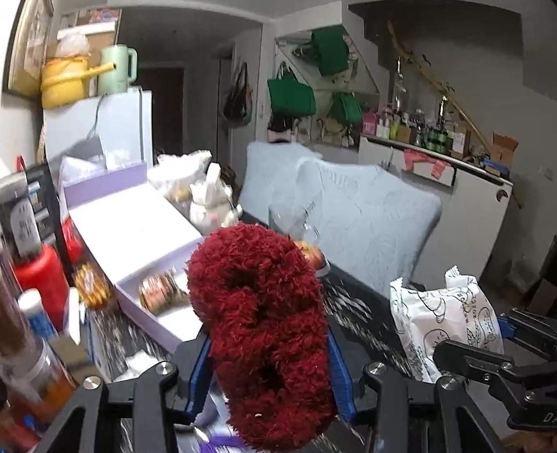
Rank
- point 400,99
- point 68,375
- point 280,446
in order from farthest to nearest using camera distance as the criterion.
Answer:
point 400,99
point 68,375
point 280,446

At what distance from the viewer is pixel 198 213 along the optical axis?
53.0cm

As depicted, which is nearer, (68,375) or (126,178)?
(68,375)

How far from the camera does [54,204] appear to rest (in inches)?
12.84

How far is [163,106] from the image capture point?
128.69 inches

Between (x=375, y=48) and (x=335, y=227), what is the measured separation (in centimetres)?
180.1

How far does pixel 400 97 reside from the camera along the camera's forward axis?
1775 millimetres

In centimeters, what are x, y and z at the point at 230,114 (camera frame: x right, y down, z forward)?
(-45.5, -110.2, 226.3)

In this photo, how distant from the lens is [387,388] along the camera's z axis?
62 millimetres

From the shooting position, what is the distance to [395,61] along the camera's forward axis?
1680 mm

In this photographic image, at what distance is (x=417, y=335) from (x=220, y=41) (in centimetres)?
325.1

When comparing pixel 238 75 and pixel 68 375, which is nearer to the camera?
pixel 68 375

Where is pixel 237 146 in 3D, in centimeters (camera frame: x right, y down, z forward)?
(-41.9, -84.4, 253.4)

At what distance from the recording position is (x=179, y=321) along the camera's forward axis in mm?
365

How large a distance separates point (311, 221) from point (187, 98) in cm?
369.6

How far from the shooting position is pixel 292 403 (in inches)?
3.11

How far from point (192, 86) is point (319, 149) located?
2.313 m

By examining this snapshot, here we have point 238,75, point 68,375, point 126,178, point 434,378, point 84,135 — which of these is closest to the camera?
point 434,378

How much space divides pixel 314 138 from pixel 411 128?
3.728ft

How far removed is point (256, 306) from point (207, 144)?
3589mm

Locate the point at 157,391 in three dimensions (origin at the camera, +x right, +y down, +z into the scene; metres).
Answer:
(-0.037, 0.049, 0.058)

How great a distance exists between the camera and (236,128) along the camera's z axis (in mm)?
2486

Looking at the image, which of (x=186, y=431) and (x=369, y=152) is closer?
(x=186, y=431)
